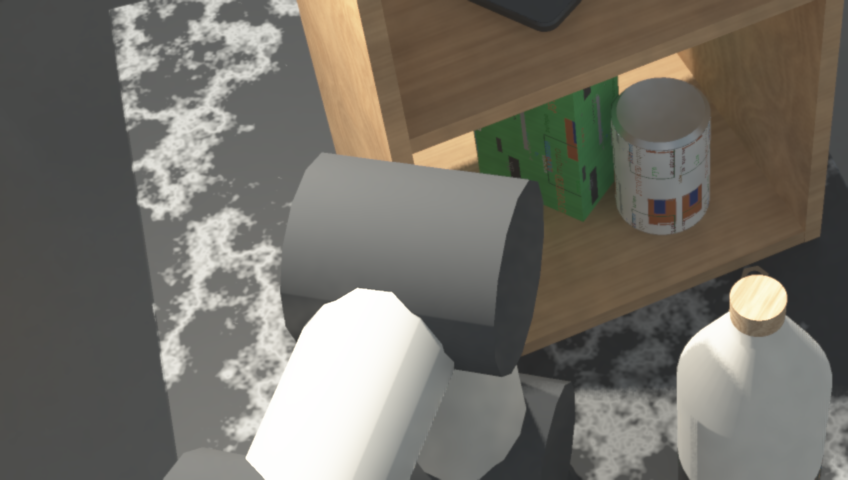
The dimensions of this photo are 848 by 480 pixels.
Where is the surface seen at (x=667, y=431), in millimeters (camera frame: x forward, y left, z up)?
(1188, -178, -140)

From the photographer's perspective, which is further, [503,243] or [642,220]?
[642,220]

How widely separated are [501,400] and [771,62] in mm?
396

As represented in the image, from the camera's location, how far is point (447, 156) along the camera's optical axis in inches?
53.56

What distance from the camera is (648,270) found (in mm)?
1262

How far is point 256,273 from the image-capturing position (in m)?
1.328

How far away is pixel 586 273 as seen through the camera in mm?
1268

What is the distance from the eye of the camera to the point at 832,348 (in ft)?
3.980

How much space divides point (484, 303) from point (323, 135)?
62.5 cm

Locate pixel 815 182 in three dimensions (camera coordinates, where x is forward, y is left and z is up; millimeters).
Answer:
(1221, -295, 43)

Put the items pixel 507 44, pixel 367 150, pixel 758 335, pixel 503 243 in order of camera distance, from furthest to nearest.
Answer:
pixel 367 150, pixel 507 44, pixel 758 335, pixel 503 243

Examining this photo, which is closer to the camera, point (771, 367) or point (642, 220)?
point (771, 367)

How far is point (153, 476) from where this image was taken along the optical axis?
227.1 cm

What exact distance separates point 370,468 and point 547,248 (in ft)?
1.677

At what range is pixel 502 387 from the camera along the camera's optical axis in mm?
947

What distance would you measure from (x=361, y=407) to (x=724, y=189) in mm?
578

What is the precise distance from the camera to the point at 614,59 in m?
1.039
